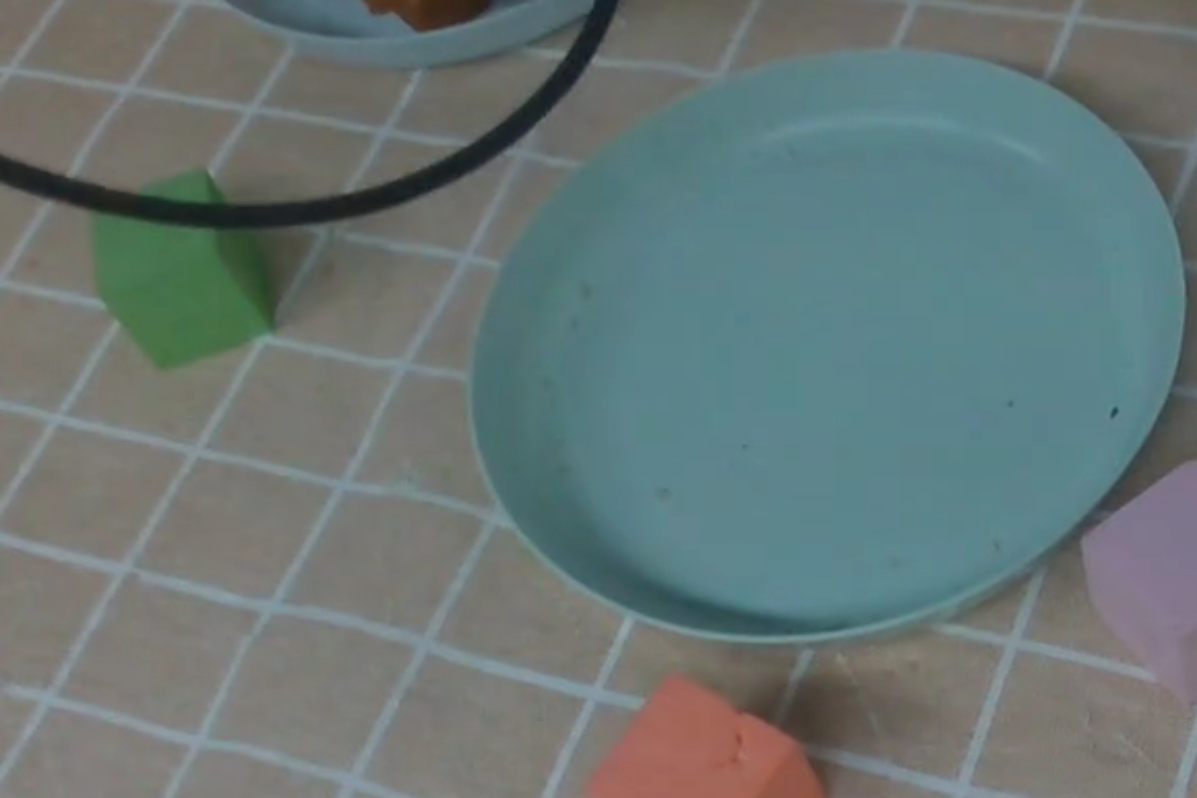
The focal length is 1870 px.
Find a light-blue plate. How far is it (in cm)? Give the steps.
Location: (827, 344)
Endpoints: (478, 347), (1177, 347)
Apparent size = 1177 - 478 = 699 px
True size ≈ 18.4 cm
Distance = focal length · true size / apparent size = 1870 · 18.4 / 699 = 49.2 cm
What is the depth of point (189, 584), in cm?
50.4
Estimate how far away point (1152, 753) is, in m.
0.43
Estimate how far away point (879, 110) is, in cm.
52.8
